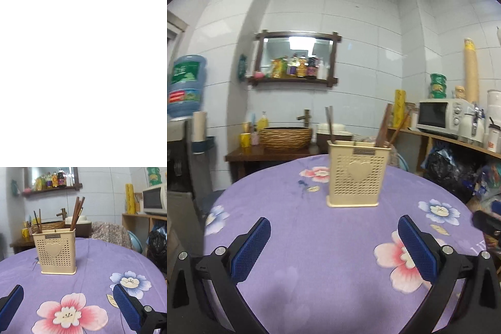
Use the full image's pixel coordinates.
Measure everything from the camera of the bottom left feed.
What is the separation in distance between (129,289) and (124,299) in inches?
9.25

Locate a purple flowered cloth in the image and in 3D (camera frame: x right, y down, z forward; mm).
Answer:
(97, 263), at (59, 54, 463)

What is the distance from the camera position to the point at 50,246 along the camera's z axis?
355mm

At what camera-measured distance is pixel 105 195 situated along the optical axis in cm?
127.6

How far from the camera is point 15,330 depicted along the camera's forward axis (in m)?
0.158

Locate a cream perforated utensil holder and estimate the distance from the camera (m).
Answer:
(56, 253), 0.364 m

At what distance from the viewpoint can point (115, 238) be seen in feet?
3.167

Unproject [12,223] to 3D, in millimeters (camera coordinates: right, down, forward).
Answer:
(-756, -294, 1000)

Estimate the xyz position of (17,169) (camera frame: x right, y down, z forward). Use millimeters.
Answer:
(-788, -1041, 947)

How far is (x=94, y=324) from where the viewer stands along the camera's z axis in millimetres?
194

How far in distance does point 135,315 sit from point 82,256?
1.549ft

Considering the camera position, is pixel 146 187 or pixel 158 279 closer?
pixel 158 279

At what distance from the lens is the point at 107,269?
41.2 cm

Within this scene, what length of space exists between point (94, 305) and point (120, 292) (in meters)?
0.175

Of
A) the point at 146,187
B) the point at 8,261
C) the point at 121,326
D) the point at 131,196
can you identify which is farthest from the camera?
the point at 131,196

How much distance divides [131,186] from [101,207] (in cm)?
47.2

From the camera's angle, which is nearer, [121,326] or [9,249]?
[121,326]

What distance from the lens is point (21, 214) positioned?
46.73 inches

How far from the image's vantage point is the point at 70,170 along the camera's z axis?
3.794ft
